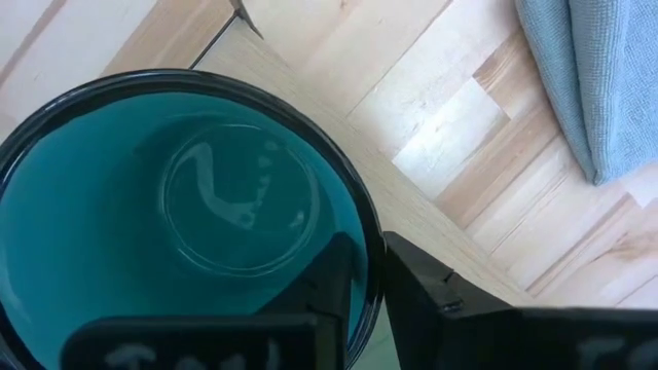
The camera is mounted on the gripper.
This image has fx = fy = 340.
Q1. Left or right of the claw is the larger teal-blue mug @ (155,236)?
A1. Left.

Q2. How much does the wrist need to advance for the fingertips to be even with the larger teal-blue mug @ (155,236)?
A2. 1.4 in.

